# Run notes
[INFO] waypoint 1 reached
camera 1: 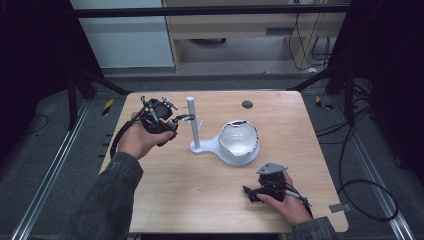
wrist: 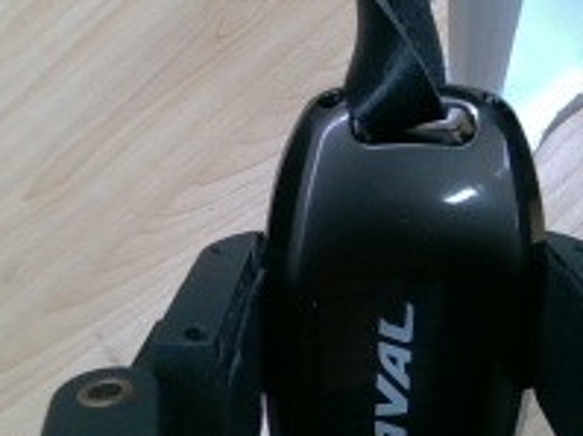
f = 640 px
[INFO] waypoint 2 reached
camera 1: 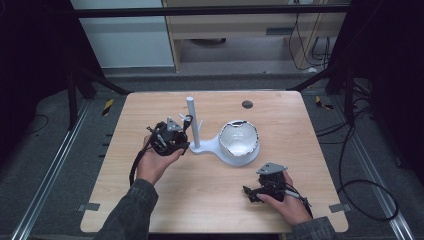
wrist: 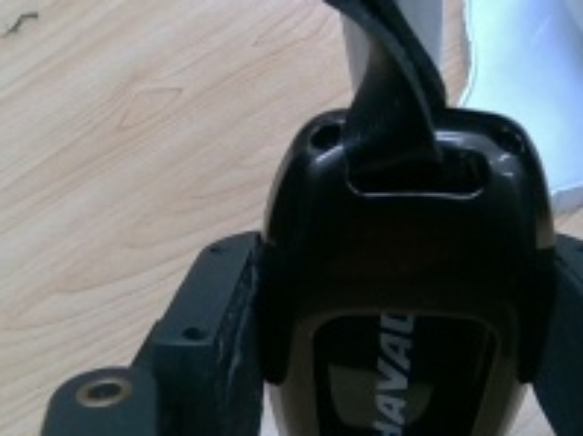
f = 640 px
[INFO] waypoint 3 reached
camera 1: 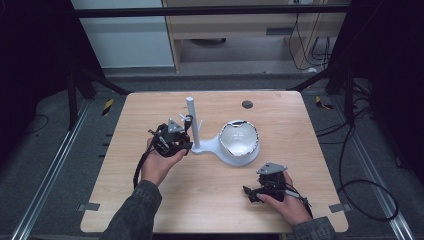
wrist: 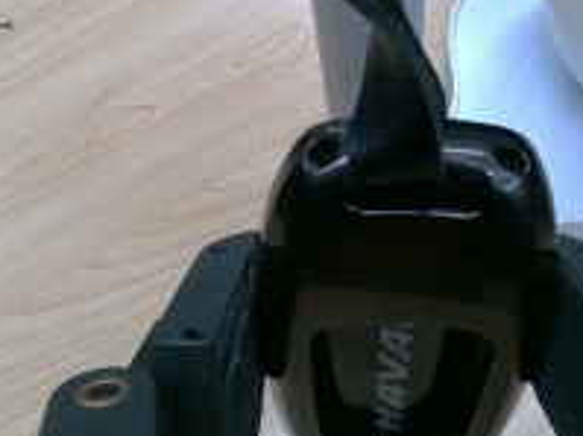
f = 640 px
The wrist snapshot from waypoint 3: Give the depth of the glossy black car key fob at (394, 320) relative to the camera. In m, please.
Approximately 0.091 m.

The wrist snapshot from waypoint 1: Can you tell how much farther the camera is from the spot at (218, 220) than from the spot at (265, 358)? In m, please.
By about 0.201 m.

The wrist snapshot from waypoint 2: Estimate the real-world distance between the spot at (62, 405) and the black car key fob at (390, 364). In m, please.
Close to 0.049 m.

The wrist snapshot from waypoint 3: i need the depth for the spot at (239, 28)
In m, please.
That's 0.290 m.

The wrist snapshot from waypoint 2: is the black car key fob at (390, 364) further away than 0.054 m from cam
Yes

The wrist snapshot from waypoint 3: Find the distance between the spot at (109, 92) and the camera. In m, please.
I'd estimate 0.279 m.

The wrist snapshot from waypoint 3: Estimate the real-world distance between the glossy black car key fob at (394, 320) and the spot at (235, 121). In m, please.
Approximately 0.184 m.

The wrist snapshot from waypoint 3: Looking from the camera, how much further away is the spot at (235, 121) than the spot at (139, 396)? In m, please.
It's 0.195 m farther away.

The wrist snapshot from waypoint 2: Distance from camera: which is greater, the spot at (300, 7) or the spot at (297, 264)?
The spot at (300, 7) is the more distant one.

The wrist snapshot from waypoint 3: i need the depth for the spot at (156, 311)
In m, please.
Around 0.223 m.

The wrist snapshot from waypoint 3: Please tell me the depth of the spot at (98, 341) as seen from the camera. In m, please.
The depth is 0.220 m.

